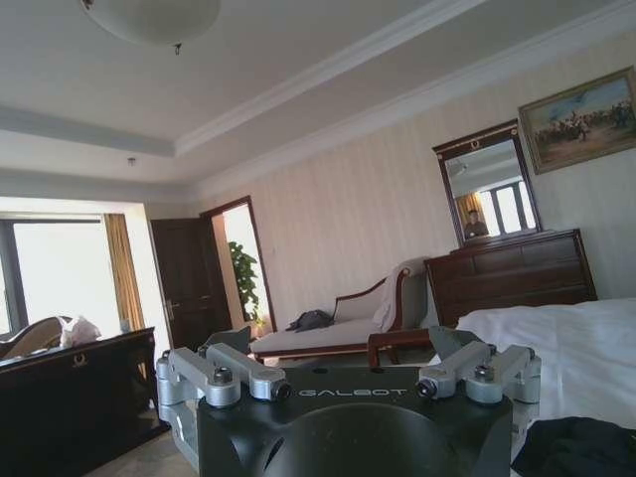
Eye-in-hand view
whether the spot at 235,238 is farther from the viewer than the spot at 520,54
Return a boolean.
true
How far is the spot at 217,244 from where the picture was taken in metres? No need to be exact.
roughly 5.4 meters
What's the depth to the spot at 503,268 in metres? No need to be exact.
roughly 3.0 meters
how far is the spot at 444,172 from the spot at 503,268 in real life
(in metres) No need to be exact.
roughly 1.1 meters
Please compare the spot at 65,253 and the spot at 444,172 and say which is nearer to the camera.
the spot at 444,172
